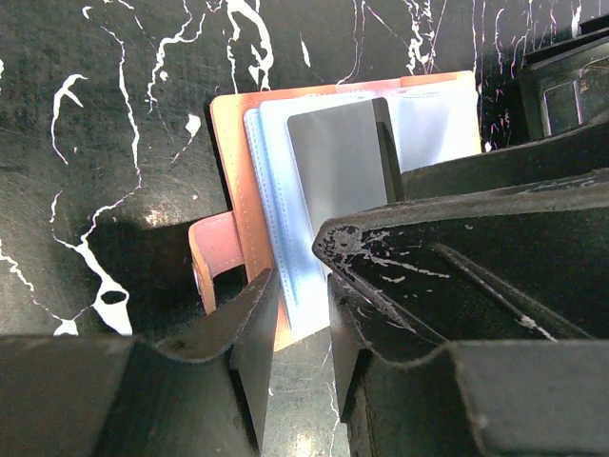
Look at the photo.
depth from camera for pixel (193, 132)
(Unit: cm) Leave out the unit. 13.4
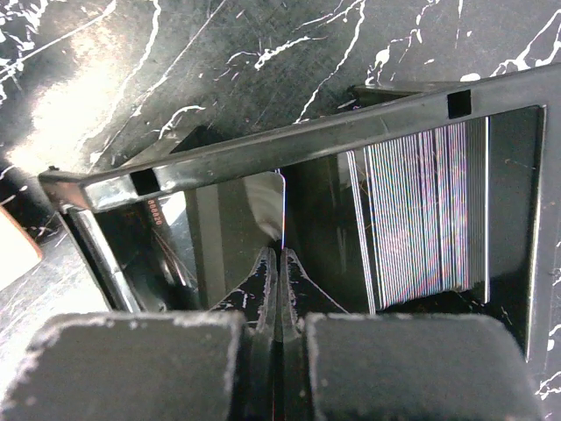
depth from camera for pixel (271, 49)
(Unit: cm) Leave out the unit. 15.6
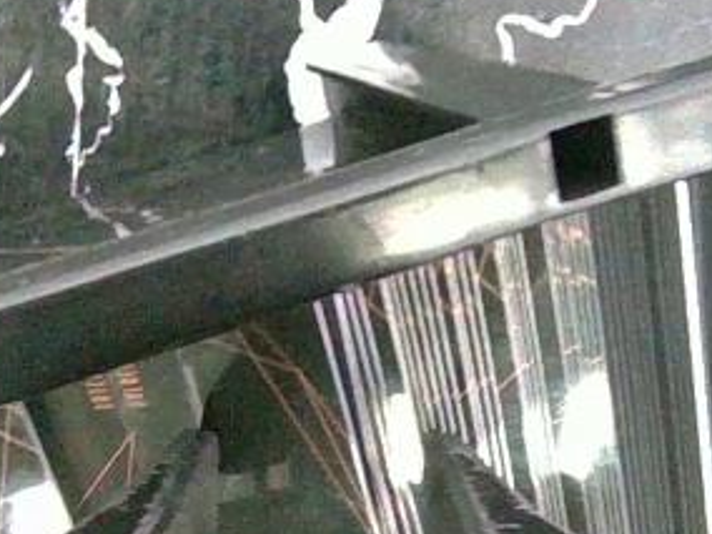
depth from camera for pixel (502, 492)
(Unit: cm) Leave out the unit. 11.4
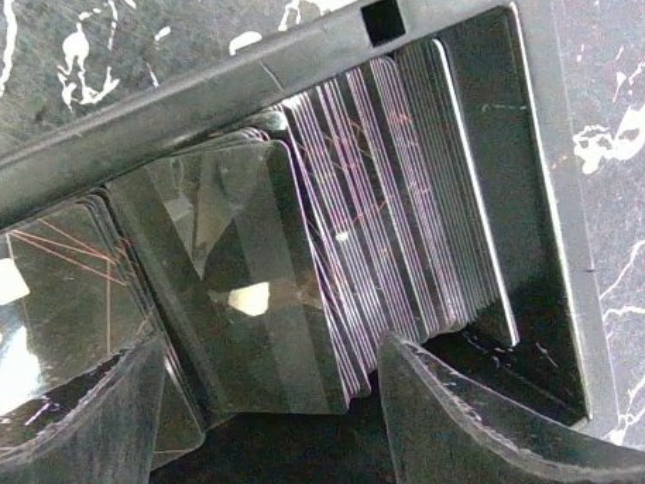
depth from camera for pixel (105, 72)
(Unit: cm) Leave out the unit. 15.2
